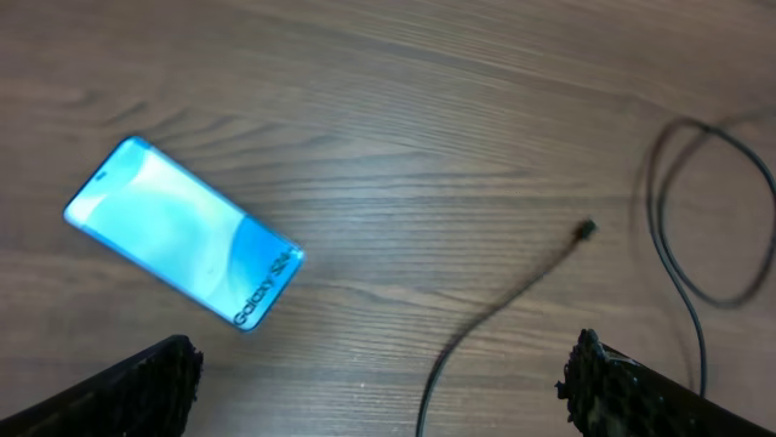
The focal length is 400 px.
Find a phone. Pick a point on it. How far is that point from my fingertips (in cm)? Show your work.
Where the fingertips would meet: pixel (385, 359), depth ≈ 9.5 cm
Phone: pixel (143, 206), depth ≈ 28.4 cm
Ahead = object depth − fingertip depth = 28.4 − 9.5 = 18.9 cm
Right of the fingertips ≈ -17.7 cm
Down from the fingertips ≈ -4.3 cm
Distance = √(ahead² + right² + down²) = √(18.9² + (-17.7)² + (-4.3)²) = 26.2 cm
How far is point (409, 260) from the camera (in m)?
0.344
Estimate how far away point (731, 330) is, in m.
0.435
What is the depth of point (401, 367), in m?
0.338
